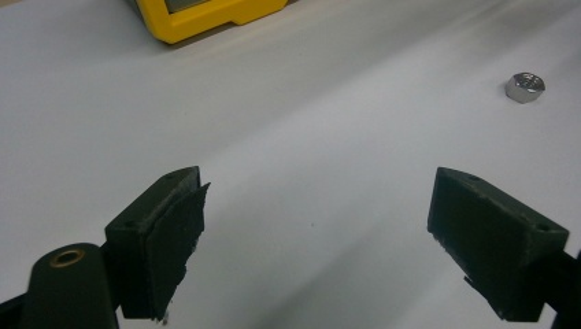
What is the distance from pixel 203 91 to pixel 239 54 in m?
0.052

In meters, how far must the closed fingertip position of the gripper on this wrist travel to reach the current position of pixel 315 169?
0.085

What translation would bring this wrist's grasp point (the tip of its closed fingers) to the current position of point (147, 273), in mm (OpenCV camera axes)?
(-41, 17, -48)

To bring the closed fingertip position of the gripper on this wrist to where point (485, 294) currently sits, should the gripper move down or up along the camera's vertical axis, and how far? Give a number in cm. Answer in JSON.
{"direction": "down", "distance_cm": 2.6}

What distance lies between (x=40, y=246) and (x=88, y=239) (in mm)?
26

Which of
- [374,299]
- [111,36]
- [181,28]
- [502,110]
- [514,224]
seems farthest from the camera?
[111,36]

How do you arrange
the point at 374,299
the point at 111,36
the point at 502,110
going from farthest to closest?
the point at 111,36 → the point at 502,110 → the point at 374,299

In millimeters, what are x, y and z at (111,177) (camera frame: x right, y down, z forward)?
(-117, 8, 194)

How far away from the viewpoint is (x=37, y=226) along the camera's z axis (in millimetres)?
176

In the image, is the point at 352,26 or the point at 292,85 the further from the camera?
the point at 352,26

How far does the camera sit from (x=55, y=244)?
170mm

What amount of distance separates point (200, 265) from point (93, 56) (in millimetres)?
217

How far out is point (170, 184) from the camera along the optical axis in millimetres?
83

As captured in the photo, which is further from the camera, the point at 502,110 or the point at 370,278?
the point at 502,110

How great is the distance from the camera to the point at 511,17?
297 mm

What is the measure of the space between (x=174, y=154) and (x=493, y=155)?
0.221 metres

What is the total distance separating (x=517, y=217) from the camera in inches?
2.70

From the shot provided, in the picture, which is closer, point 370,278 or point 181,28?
point 370,278

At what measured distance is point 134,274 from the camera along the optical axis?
2.59 inches

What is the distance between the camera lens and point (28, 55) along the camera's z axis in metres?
0.260

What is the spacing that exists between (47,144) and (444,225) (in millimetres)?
251

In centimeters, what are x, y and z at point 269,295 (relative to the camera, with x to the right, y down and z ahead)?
(-1.1, 6.9, 15.6)

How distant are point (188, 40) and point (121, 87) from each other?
7.5 centimetres

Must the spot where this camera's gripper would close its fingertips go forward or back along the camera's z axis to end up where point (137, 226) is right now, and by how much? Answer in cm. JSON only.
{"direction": "back", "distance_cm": 4.9}

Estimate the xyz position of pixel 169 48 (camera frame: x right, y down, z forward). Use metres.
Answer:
(-0.109, -0.104, 0.265)

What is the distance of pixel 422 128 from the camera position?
218 millimetres

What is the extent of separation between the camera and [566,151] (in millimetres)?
208
